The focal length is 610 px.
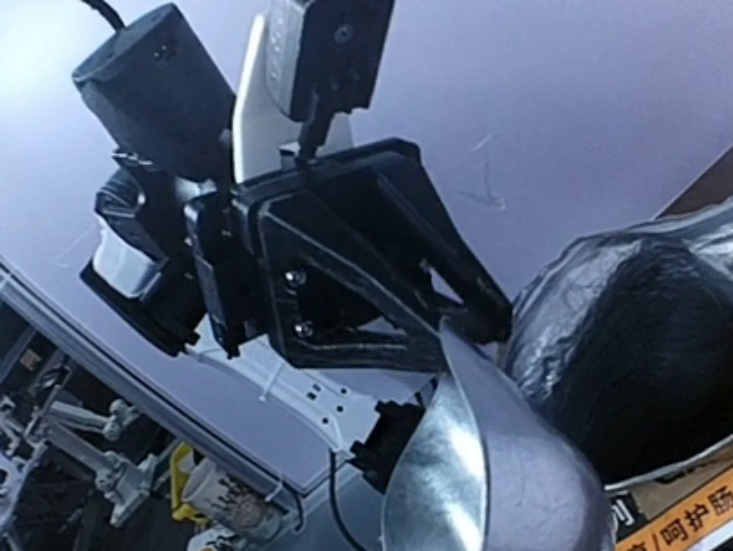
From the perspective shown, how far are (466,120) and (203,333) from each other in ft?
1.292

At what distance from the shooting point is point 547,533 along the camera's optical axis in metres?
0.096

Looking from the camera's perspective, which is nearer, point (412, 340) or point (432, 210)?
point (412, 340)

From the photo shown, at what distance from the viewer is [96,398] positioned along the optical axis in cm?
128.6

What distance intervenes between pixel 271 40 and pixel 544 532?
0.165 metres

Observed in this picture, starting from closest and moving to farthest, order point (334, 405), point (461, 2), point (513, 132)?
1. point (334, 405)
2. point (461, 2)
3. point (513, 132)

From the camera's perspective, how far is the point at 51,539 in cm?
340.1

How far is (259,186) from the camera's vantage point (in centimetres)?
21.3

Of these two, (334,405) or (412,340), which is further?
(334,405)

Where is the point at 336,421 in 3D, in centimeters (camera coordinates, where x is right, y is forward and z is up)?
(-2.9, 56.7, -13.7)

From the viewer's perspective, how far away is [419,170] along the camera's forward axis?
22.0 cm

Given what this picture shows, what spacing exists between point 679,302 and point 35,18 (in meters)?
0.717

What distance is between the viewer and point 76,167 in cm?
68.2

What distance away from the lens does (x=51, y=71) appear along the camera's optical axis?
2.091 ft

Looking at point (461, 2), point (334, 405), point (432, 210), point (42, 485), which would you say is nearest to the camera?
point (432, 210)

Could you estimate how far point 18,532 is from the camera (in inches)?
125.13

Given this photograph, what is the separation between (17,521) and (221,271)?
3968 mm

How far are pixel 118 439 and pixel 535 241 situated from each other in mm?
1053

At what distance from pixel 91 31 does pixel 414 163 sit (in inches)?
22.87

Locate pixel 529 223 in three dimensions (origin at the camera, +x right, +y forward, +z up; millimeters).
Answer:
(210, 772, 69)

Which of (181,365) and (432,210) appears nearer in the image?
(432,210)

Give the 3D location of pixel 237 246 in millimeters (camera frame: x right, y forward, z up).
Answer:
(-47, 222, 11)

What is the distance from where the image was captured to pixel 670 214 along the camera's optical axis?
28.21 inches
